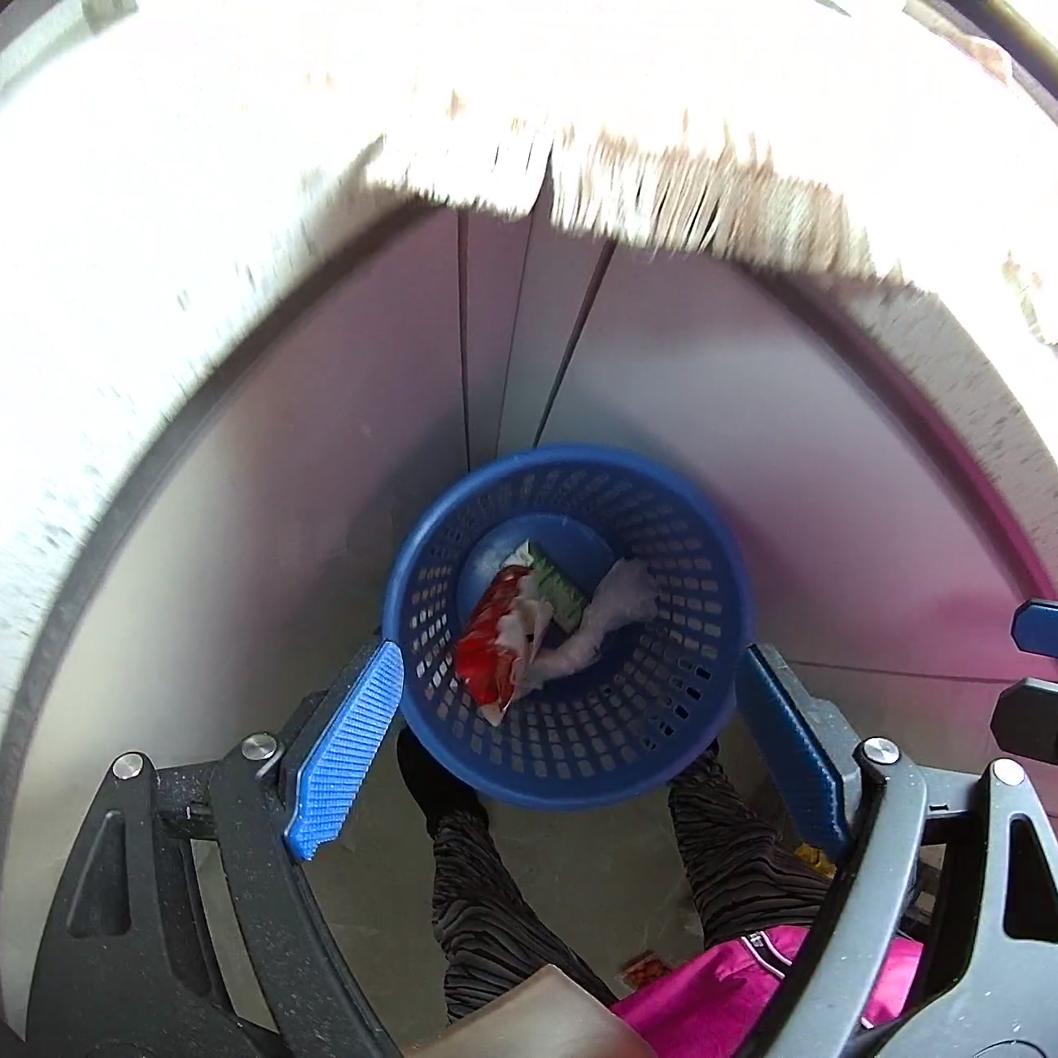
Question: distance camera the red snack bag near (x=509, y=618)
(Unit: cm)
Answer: 45.1cm

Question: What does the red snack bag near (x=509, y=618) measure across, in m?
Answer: 0.065m

